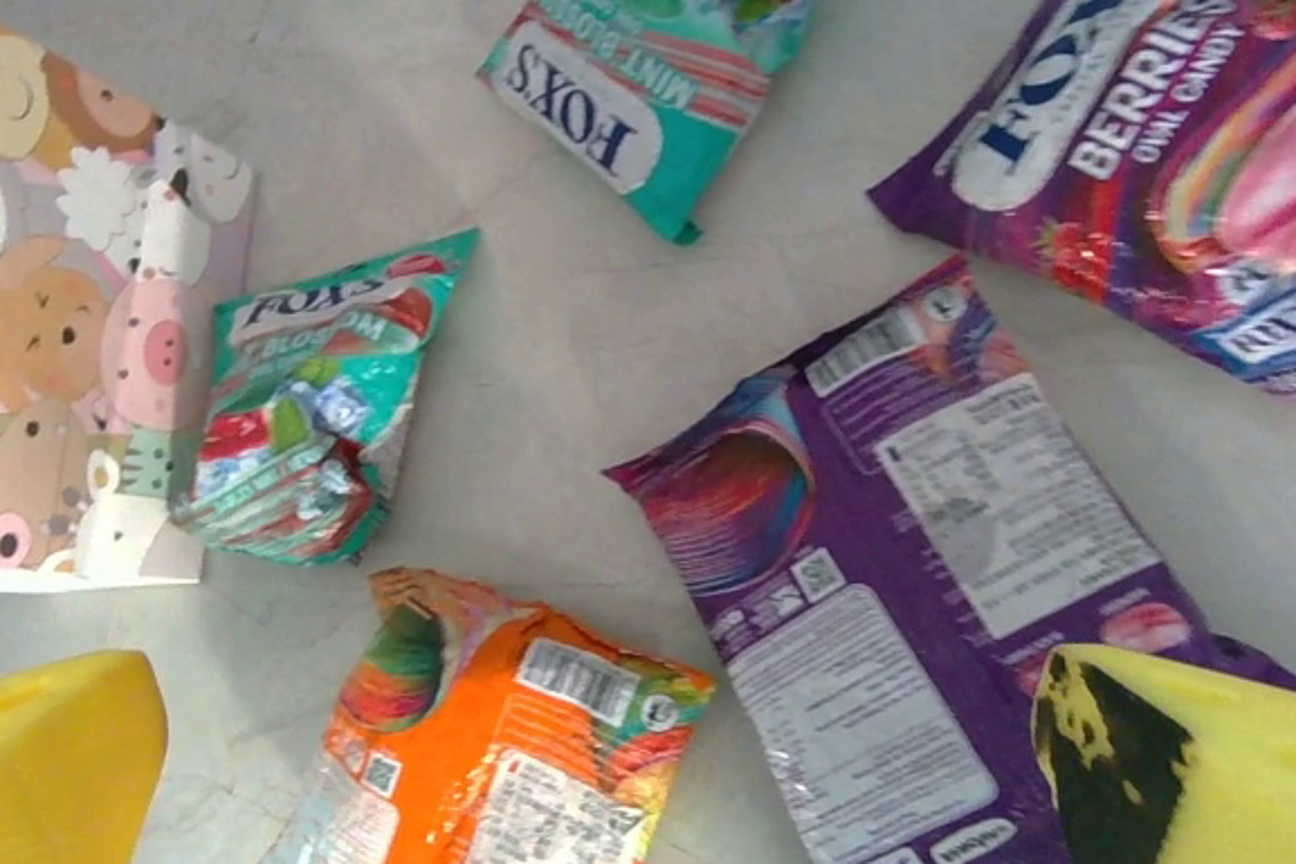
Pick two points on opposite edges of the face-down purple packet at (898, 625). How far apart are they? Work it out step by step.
Physical size ~ 11.8 cm
Opposite edges: (759, 733), (1095, 473)
Apparent size = sqrt((1095 - 759)**2 + (733 - 473)**2) = 425 px
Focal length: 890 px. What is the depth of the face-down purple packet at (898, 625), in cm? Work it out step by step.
Depth = focal length * physical size / apparent size = 890 * 11.8 / 425 = 24.7 cm
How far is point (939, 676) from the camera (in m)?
0.234
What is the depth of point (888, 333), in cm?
26.7
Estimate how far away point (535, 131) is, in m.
0.381
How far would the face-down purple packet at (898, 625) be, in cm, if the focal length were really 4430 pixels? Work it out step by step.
Depth = focal length * physical size / apparent size = 4430 * 11.8 / 425 = 123.0 cm
